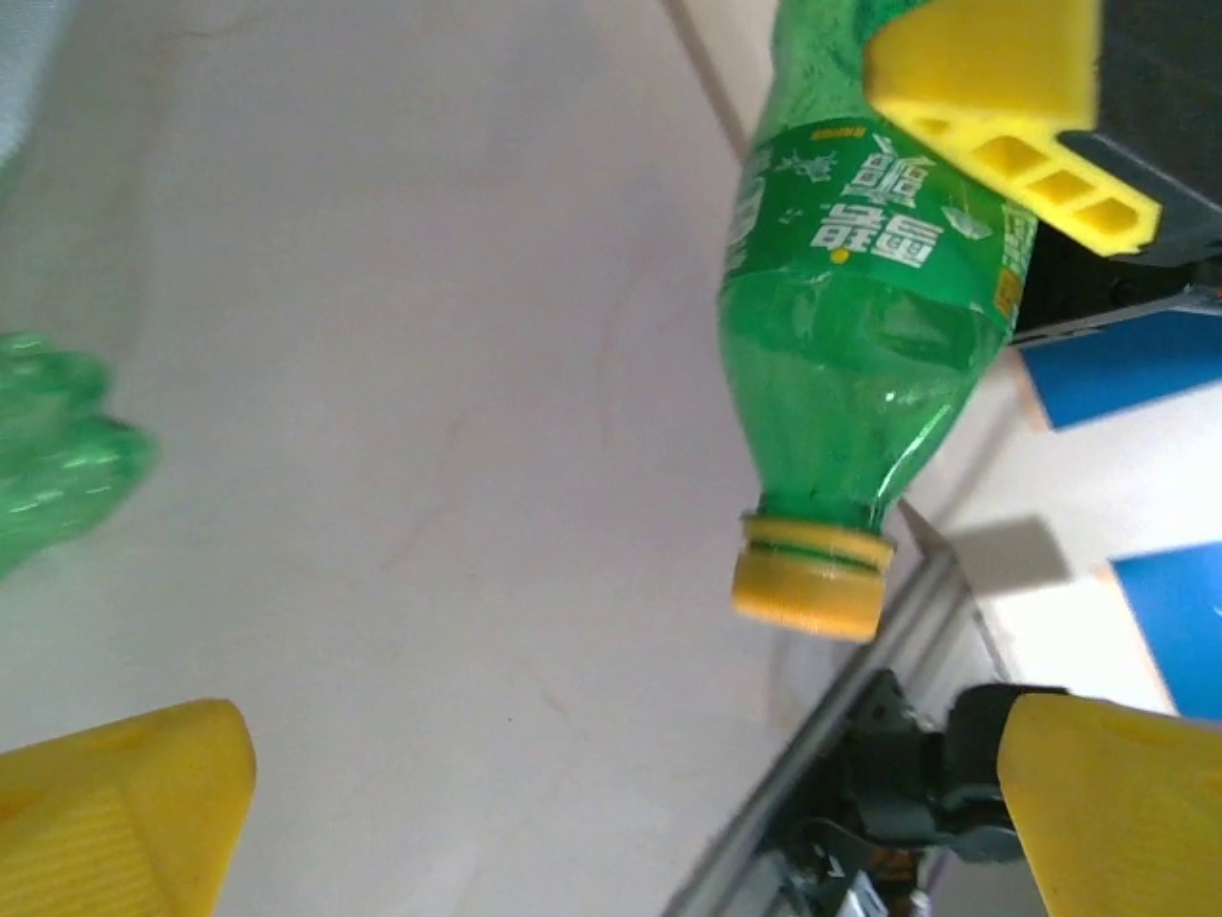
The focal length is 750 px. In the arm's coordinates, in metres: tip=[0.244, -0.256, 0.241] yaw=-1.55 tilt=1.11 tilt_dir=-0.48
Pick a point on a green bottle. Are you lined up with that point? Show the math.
Green bottle: at (875, 268)
Going straight down, the gripper lands at: (153, 793)
Error right in the image ≈ 0.044 m
Error up in the image ≈ 0.083 m
Image right, in the arm's axes = (cos(yaw), sin(yaw)) = (cos(-1.55), sin(-1.55)) = (0.021, -1.000)
Image up, in the arm's axes = (-sin(yaw), cos(yaw)) = (1.000, 0.021)
Move = error right × image right + error up × image up = 0.044 × (0.021, -1.000) + 0.083 × (1.000, 0.021) = (0.084, -0.042) m
New position = tip + move = (0.244, -0.256) + (0.084, -0.042) = (0.328, -0.298) m
Length of the move = √(0.084² + (-0.042)²) = 0.094 m
Lined up (within 0.02 m)? 0.094 ≥ 0.02, so no
